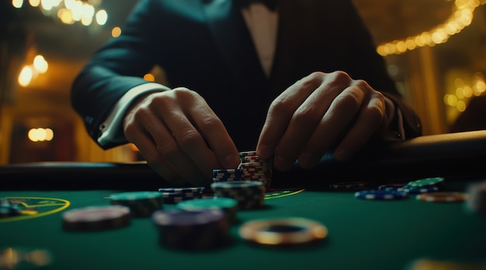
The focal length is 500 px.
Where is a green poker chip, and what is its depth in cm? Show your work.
Pixel: (213, 205)
Edge pixels: (178, 202), (237, 208)
Size in the image = √((237 − 178)² + (208 − 202)²) = 59 px
Actual size ≈ 3.5 cm
Distance from the camera = focal length × actual size / size in the image = 500 × 3.5 / 59 = 29.7 cm
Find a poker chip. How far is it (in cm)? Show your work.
Pixel: (282, 231)
Edge pixels: (238, 231), (327, 231)
Size in the image = 327 − 238 = 89 px
Actual size ≈ 4.5 cm
Distance from the camera = focal length × actual size / size in the image = 500 × 4.5 / 89 = 25.3 cm
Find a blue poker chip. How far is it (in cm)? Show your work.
Pixel: (380, 194)
Edge pixels: (354, 194), (407, 195)
Size in the image = √((407 − 354)² + (195 − 194)²) = 53 px
Actual size ≈ 3.8 cm
Distance from the camera = focal length × actual size / size in the image = 500 × 3.8 / 53 = 35.8 cm
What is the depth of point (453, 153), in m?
0.446
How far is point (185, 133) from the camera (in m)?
0.462
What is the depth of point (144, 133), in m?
0.506
